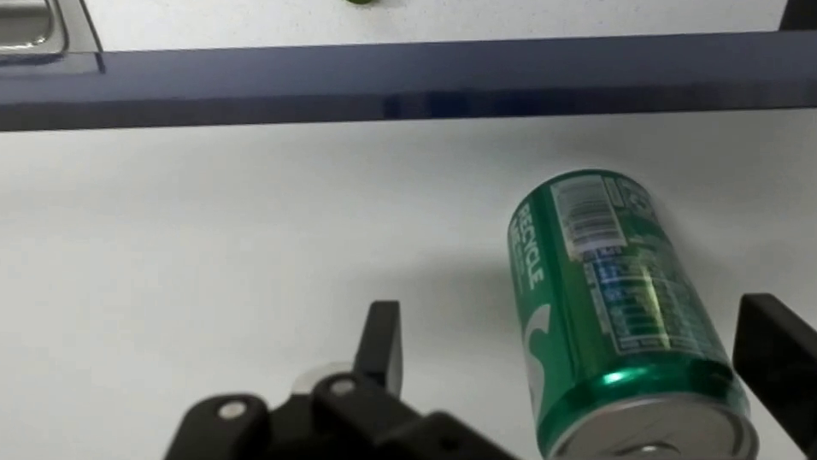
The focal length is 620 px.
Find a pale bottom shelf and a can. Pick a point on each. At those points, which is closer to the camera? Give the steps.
Pale bottom shelf: at (180, 248), depth ≈ 23.9 cm
Can: at (596, 291), depth ≈ 18.0 cm
Comparison: 18.0 < 23.9
Answer: can
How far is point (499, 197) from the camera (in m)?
0.229
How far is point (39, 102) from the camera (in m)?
0.222
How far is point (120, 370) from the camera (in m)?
0.277
